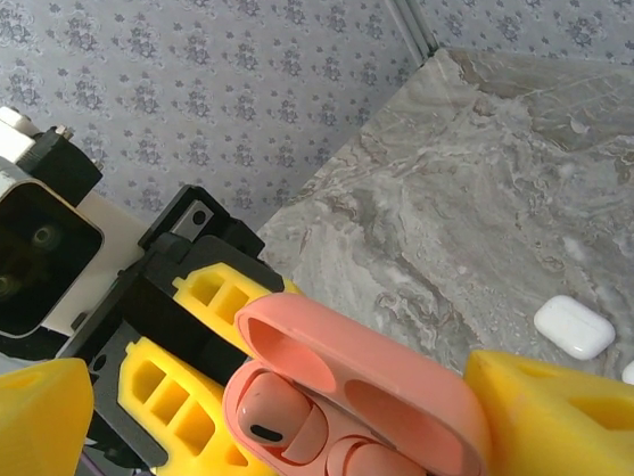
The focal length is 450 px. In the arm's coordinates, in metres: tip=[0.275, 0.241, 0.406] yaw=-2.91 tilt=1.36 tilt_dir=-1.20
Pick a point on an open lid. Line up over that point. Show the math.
Open lid: at (361, 371)
Where the gripper would land: (304, 397)
Offset right in the picture ~ 0.018 m
Offset up in the picture ~ -0.003 m
Picture right, in the arm's axes = (cos(yaw), sin(yaw)) = (cos(-2.91), sin(-2.91)) = (-0.973, -0.230)
Picture up, in the arm's axes = (-sin(yaw), cos(yaw)) = (0.230, -0.973)
Move = offset right * picture right + offset up * picture up = 0.018 * (-0.973, -0.230) + (-0.003) * (0.230, -0.973) = (-0.018, -0.001) m
Goal = tip + move = (0.275, 0.241) + (-0.018, -0.001) = (0.257, 0.240) m
Distance to move = sqrt((-0.018)**2 + (-0.001)**2) = 0.018 m
Lined up to begin with (within 0.02 m)? 0.018 < 0.02, so yes
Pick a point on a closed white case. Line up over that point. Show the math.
Closed white case: at (574, 327)
Where the gripper would land: (304, 397)
Offset right in the picture ~ 0.087 m
Offset up in the picture ~ 0.188 m
Picture right, in the arm's axes = (cos(yaw), sin(yaw)) = (cos(-2.91), sin(-2.91)) = (-0.973, -0.230)
Picture up, in the arm's axes = (-sin(yaw), cos(yaw)) = (0.230, -0.973)
Move = offset right * picture right + offset up * picture up = 0.087 * (-0.973, -0.230) + 0.188 * (0.230, -0.973) = (-0.041, -0.203) m
Goal = tip + move = (0.275, 0.241) + (-0.041, -0.203) = (0.234, 0.038) m
Distance to move = sqrt((-0.041)**2 + (-0.203)**2) = 0.207 m
Lined up to begin with (within 0.02 m)? 0.207 >= 0.02, so no
